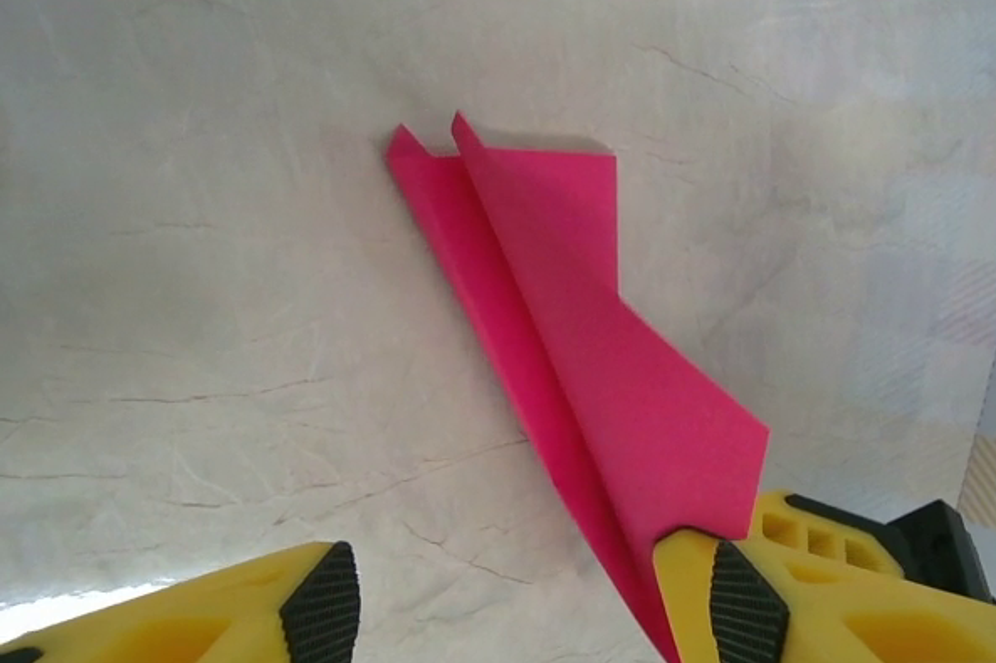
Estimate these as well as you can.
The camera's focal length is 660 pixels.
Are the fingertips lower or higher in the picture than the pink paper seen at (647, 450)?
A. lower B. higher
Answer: A. lower
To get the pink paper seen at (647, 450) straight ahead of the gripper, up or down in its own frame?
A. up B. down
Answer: B. down
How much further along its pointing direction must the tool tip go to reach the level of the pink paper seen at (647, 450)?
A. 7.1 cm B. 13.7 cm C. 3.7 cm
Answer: A. 7.1 cm
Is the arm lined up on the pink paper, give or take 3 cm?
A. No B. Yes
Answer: A. No
